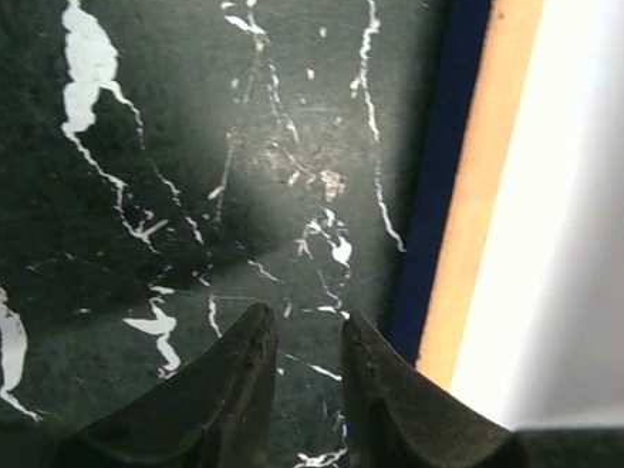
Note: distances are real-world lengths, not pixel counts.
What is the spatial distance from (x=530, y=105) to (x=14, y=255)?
0.476 ft

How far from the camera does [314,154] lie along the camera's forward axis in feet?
0.542

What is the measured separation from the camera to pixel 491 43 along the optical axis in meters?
0.149

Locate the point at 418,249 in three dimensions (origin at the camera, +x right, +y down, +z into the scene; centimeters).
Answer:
(3.2, 0.5, 18.1)

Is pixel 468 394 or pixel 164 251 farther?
pixel 468 394

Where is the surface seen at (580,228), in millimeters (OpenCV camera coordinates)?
(91, -2, 207)

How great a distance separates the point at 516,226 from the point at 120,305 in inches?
4.80

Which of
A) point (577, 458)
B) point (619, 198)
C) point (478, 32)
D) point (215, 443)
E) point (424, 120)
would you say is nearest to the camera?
point (577, 458)

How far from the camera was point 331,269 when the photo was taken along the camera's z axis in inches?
7.16

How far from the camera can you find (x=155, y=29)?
14.0 centimetres

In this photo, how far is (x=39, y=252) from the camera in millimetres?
151

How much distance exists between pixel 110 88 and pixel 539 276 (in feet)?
0.486

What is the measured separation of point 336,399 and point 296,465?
0.029 meters

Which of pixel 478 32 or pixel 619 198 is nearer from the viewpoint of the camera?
pixel 478 32

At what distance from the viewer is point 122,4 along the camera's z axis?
5.33 inches

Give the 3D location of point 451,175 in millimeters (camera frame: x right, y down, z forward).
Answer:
(37, -15, 164)

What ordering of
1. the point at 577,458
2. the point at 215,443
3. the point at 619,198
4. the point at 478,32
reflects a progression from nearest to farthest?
the point at 577,458 → the point at 215,443 → the point at 478,32 → the point at 619,198

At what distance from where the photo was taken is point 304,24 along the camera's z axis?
0.151m

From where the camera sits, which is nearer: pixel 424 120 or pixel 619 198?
pixel 424 120

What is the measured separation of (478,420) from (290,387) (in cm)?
11.9

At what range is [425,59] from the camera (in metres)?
0.165

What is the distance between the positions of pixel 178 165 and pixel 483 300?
0.355ft

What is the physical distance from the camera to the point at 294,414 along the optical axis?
0.656ft
